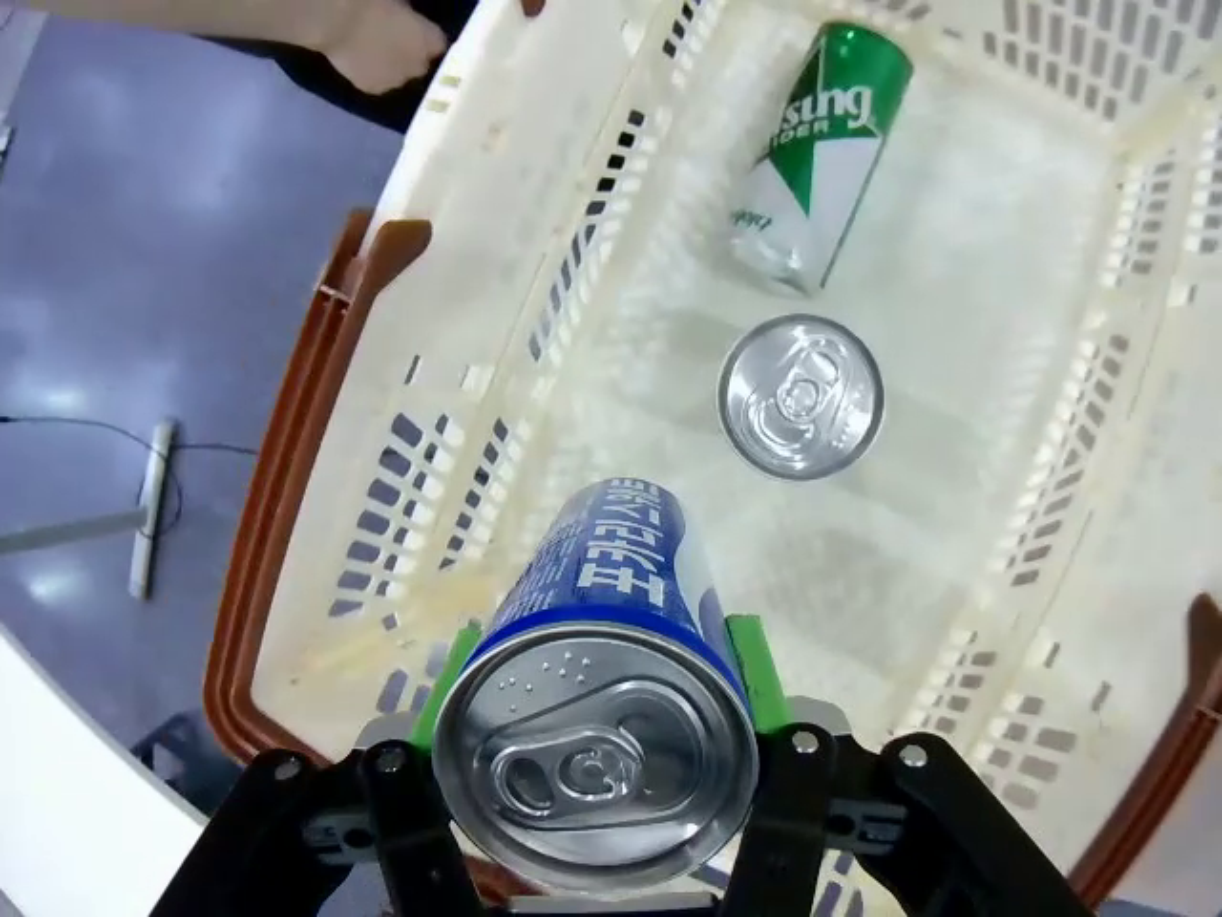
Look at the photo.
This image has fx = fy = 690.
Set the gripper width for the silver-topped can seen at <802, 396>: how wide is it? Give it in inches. 2.0 inches
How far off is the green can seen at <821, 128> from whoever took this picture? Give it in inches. 10.5 inches
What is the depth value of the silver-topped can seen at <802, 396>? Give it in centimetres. 20.3 centimetres
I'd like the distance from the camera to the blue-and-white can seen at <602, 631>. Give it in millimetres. 100 millimetres
